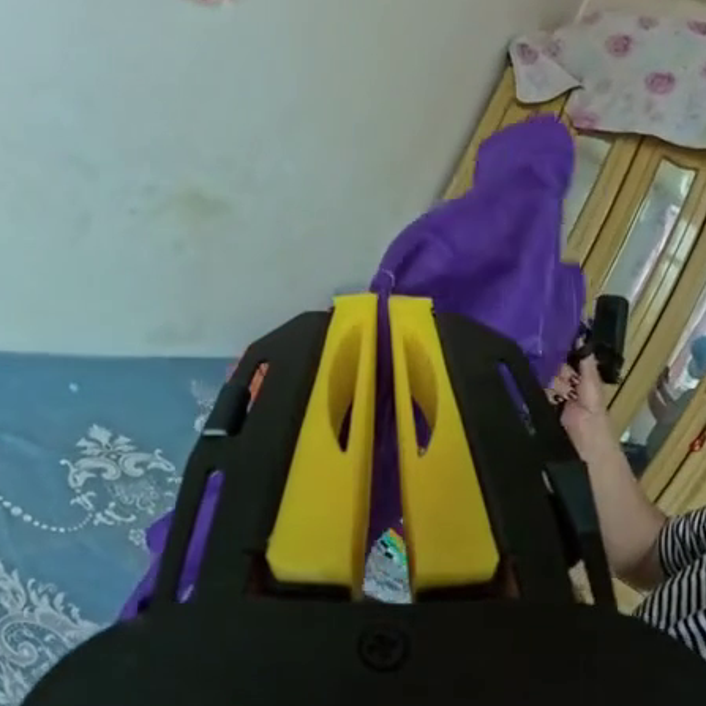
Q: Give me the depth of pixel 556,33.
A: ~172.0 cm.
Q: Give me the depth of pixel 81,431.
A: ~96.3 cm.
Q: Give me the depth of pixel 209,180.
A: ~123.6 cm.
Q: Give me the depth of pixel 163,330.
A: ~141.3 cm.
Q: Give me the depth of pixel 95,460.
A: ~91.6 cm.
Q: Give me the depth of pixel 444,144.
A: ~194.4 cm.
